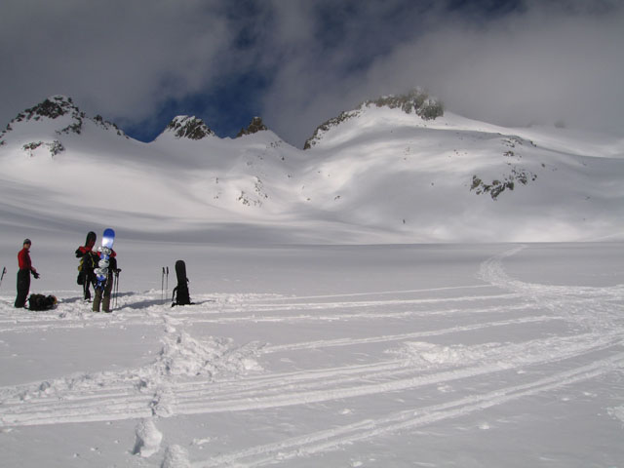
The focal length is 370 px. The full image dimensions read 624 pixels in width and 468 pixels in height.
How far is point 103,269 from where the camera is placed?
31.0 ft

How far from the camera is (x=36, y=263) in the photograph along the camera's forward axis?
60.6 feet

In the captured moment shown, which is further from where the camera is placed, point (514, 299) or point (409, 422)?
point (514, 299)

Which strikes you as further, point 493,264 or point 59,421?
point 493,264

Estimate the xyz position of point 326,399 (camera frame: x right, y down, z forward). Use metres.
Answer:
(0.18, 2.08, 4.70)

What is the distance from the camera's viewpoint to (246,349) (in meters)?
6.61

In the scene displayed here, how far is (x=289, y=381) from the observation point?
5223mm

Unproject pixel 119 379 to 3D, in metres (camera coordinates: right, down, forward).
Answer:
(-2.64, 2.00, 5.12)

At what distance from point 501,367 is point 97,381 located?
597cm

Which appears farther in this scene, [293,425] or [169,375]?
[169,375]

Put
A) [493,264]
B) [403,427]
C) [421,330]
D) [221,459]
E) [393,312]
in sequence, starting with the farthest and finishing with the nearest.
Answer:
[493,264] > [393,312] > [421,330] > [403,427] > [221,459]

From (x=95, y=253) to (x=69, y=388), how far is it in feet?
20.2

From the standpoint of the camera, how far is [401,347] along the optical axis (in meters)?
6.84

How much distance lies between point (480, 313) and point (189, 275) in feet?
40.1

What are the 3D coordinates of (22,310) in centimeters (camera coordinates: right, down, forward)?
(-711, 188, 918)

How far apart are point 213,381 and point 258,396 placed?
0.81 m

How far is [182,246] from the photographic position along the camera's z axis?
35.2 metres

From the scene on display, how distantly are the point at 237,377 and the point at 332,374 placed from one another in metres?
1.38

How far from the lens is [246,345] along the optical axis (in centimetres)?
685

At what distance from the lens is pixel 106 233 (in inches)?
382

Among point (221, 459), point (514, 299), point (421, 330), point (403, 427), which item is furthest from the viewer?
point (514, 299)

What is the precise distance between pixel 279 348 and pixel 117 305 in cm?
604

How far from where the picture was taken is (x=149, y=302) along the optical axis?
1092cm
